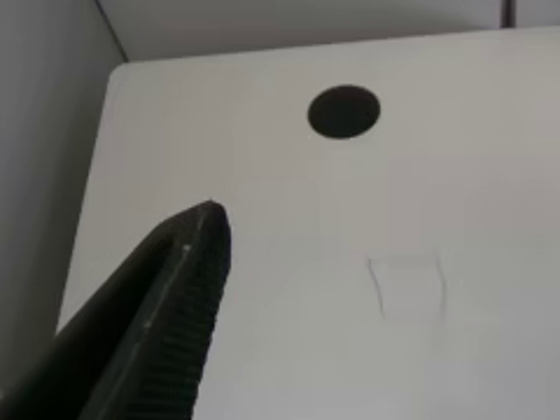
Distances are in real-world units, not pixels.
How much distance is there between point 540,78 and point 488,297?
0.692ft

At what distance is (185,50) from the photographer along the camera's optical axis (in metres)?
0.74

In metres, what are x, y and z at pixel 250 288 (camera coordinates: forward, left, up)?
(0.536, 0.018, -0.054)

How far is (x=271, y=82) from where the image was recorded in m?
0.65

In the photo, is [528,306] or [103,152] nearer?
[528,306]

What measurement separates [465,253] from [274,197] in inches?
5.95

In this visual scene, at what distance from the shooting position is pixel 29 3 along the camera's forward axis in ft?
2.10

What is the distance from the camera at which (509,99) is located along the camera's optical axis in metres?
0.59

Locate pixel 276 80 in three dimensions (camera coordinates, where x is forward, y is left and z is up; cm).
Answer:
(65.2, 0.0, 10.8)

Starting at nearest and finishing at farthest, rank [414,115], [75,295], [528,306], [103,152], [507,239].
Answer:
[528,306], [507,239], [75,295], [414,115], [103,152]

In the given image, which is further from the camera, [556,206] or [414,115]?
[414,115]

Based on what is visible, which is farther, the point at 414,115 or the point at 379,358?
the point at 414,115

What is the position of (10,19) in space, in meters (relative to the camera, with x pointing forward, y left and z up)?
(0.621, 0.192, 0.139)

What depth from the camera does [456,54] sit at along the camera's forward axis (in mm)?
629

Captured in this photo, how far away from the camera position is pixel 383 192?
0.56 metres

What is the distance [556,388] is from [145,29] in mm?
489

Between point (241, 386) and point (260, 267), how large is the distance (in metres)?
0.09

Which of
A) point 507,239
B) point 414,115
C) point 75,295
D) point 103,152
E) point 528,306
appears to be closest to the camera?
point 528,306

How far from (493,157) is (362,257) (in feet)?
0.43

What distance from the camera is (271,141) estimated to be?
2.013 feet

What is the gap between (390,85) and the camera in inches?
24.53

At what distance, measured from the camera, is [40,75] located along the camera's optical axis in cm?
65.7

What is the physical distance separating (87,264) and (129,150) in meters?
0.11
